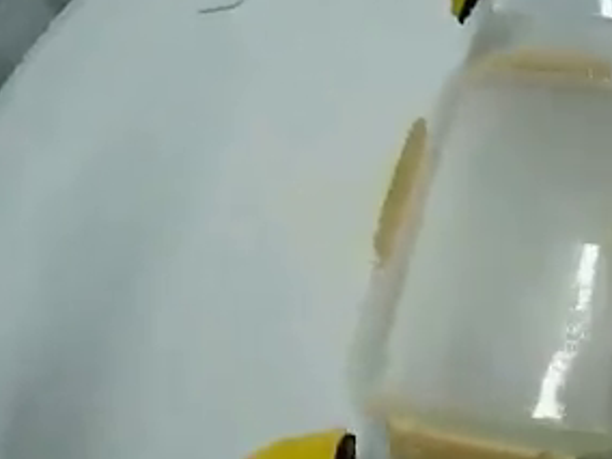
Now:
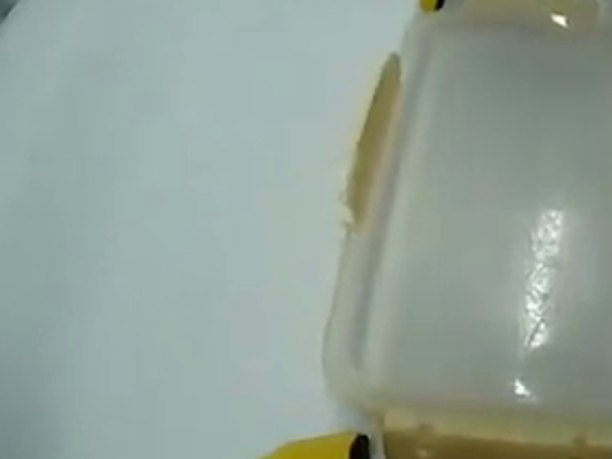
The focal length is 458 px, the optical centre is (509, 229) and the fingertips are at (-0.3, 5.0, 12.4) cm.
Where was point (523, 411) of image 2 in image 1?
[505, 423]
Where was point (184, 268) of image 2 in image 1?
[227, 279]
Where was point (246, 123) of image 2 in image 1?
[292, 155]
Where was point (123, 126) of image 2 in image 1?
[176, 143]
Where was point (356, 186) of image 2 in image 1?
[383, 229]
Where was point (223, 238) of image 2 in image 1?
[264, 257]
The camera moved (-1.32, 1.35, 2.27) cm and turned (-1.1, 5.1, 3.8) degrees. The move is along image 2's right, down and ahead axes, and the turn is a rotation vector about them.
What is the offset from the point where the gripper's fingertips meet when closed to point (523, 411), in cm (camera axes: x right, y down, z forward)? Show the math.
Same point in image 1: (505, 423)
Lens distortion: noticeable, but triangulation still works here
With the camera's turn undone = (505, 423) rotated by (1.1, -5.1, -3.8) degrees = (477, 415)
Disparity in x = 477 - 523 = -46 px
Pixels from centre = 477 - 509 = -32 px
Depth = (focal length · move right - pixels from centre · move ahead) / disparity = (458 · (-1.32) - (-32) · 2.27) / (-46) = (-604.56 - (-72.64)) / (-46) = -531.92 / (-46) = 11.6 cm
Right of the camera ≈ 0.4 cm
Down from the camera ≈ 4.9 cm
From the fingertips = (right, down, depth) - fingertips = (0.4, 4.9, 11.6) - (-0.3, 5.0, 12.4) = (0.7, -0.1, -0.8) cm
Between the fingers? yes
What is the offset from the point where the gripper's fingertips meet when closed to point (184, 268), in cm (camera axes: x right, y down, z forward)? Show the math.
Same point in image 1: (227, 279)
Lens distortion: too large to triangulate
Depth by eye ≈ 14.6 cm
Right of the camera ≈ -12.8 cm
Down from the camera ≈ 1.5 cm
From the fingertips = (right, down, depth) - fingertips = (-12.8, 1.5, 14.6) - (-0.3, 5.0, 12.4) = (-12.5, -3.5, 2.2) cm
Between the fingers? no
